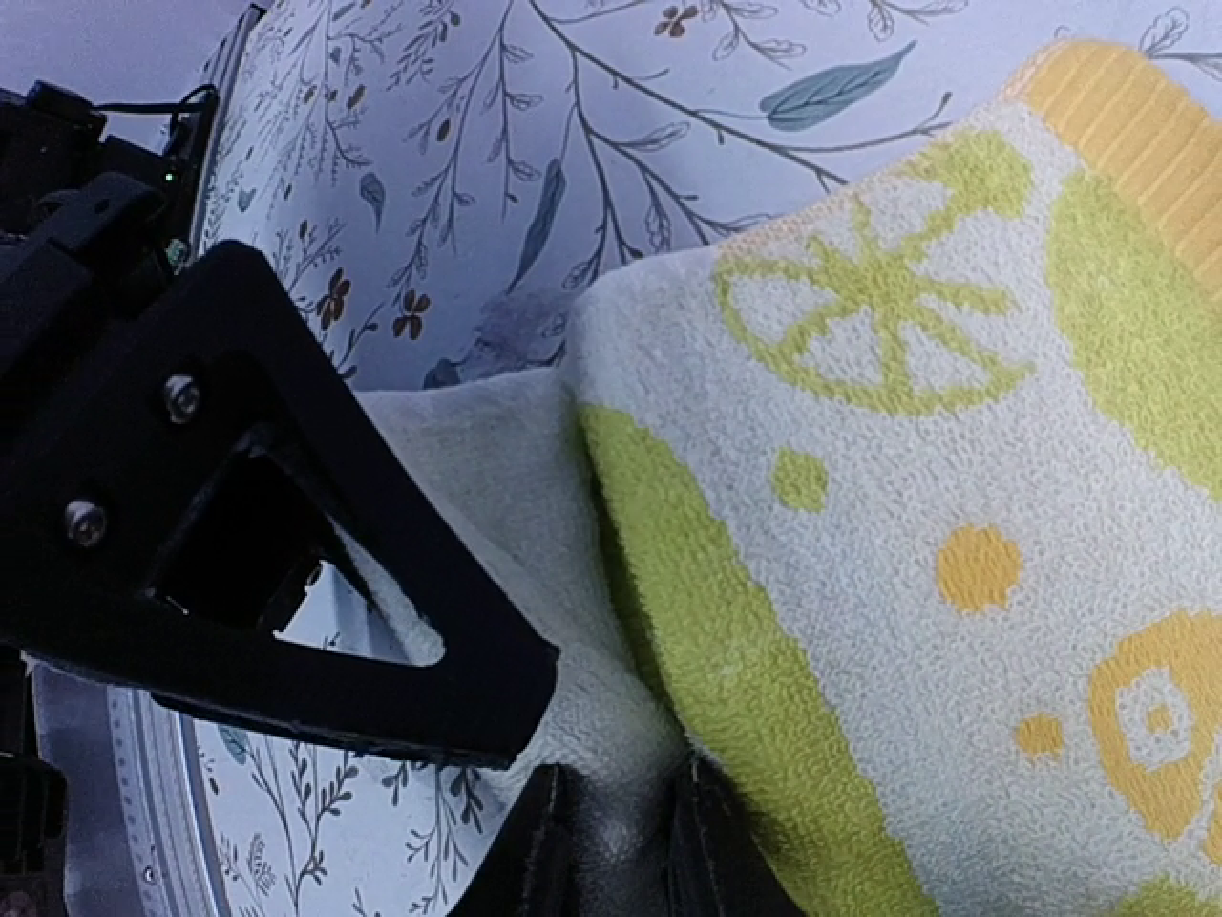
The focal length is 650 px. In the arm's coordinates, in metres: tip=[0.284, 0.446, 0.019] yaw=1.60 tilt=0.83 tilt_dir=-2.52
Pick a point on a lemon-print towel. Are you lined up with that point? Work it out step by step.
Lemon-print towel: pixel (902, 428)
Going straight down, the gripper lands at: (622, 787)
Gap right in the image ≈ 0.045 m
Gap up in the image ≈ 0.052 m
Image right, in the arm's axes = (cos(yaw), sin(yaw)) = (cos(1.60), sin(1.60)) = (-0.029, 1.000)
Image up, in the arm's axes = (-sin(yaw), cos(yaw)) = (-1.000, -0.029)
Move = gap right · image right + gap up · image up = 0.045 · (-0.029, 1.000) + 0.052 · (-1.000, -0.029) = (-0.053, 0.043) m
Target = tip + move = (0.284, 0.446) + (-0.053, 0.043) = (0.231, 0.489) m
Length of the move = √((-0.053)² + 0.043²) = 0.068 m
Lined up (within 0.02 m)? 0.068 ≥ 0.02, so no
